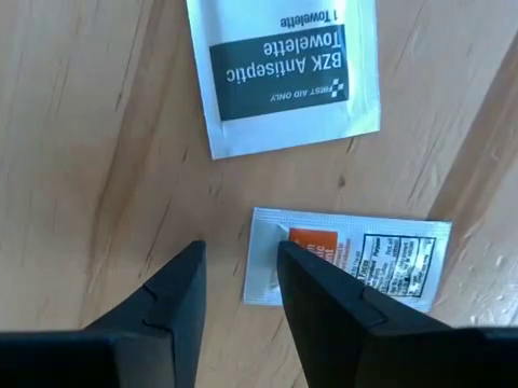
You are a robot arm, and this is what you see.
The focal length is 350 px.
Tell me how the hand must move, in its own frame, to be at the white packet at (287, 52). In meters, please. 0.008m to the right / 0.058m up / 0.006m back
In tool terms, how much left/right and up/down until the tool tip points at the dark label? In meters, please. 0.006m to the right / 0.054m up
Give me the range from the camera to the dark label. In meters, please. Approx. 0.084m
